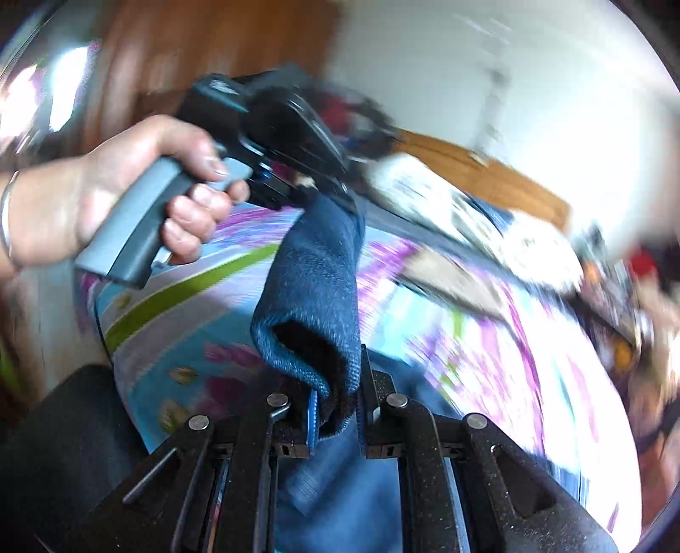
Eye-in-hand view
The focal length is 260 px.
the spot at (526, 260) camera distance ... 42.9 inches
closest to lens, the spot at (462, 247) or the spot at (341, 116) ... The spot at (462, 247)
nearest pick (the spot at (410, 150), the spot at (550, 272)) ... The spot at (550, 272)
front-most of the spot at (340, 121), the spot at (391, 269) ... The spot at (391, 269)
